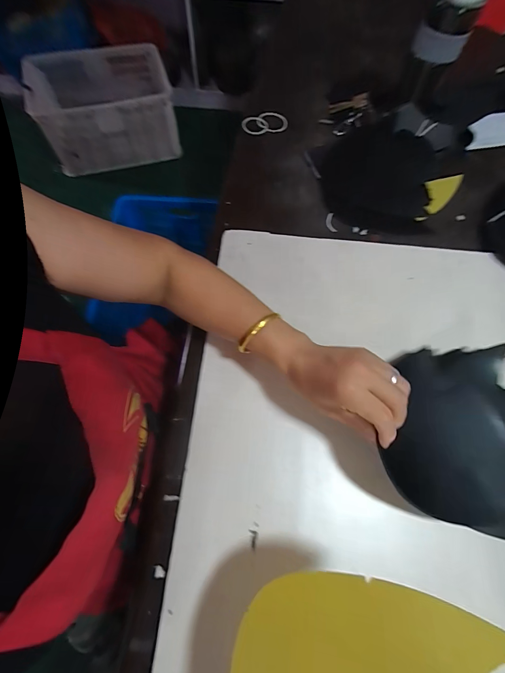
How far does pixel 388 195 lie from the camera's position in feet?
1.79

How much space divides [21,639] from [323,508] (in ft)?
0.90

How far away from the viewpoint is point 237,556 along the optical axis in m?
0.33

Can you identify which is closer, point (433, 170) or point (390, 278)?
point (390, 278)

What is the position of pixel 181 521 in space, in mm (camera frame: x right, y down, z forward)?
(-80, 208, 347)

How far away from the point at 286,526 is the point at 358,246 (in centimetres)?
41.3

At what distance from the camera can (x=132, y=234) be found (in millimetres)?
342

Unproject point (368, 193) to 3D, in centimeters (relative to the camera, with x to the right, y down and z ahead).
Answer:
(20.4, -25.0, 54.1)

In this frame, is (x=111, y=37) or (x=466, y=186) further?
(x=111, y=37)

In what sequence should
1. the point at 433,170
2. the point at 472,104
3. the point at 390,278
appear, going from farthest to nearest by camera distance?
1. the point at 472,104
2. the point at 433,170
3. the point at 390,278

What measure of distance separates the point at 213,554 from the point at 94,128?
153.0 cm

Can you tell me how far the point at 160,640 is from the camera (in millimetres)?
301

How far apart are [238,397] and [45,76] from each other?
166.2cm

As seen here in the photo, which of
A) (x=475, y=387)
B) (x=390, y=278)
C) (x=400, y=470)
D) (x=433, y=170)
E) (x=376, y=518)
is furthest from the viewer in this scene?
(x=433, y=170)

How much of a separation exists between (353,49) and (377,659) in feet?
3.55

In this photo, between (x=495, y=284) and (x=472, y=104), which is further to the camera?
(x=472, y=104)

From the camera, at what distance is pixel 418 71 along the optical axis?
54.0 centimetres

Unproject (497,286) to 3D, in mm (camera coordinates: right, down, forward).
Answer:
(375, -77, 473)

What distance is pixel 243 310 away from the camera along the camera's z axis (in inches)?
14.12

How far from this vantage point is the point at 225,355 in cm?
42.5

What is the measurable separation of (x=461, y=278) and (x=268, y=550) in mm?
466

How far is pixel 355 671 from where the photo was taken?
0.20 metres

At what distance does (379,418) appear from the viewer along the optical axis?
0.941 ft
